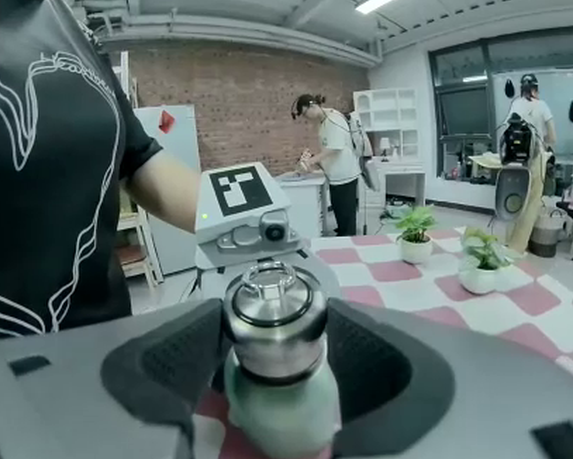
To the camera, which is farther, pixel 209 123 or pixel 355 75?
pixel 355 75

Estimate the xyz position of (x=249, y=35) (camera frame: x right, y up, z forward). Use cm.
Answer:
(-40.1, 222.3, 182.9)

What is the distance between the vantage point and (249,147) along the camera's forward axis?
2.53 m

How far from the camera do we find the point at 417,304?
0.26 m

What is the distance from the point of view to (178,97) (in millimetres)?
1898

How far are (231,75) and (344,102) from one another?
6.375 ft

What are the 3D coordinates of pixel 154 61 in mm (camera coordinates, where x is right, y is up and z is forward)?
(-1443, 1796, 1619)

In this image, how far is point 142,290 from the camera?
1.59 m

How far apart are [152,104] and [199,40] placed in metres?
0.99

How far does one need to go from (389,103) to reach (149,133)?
329.9 cm

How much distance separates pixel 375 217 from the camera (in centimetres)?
294.4

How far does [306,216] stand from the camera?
1.87 metres

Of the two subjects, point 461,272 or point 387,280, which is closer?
point 461,272

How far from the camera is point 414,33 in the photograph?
219.7 cm

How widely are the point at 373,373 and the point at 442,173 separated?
4216 millimetres

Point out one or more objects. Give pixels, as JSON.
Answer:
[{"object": "steel lid", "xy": [276, 318]}]

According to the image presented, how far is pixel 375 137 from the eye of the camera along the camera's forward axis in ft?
10.39

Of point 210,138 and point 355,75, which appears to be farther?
point 355,75
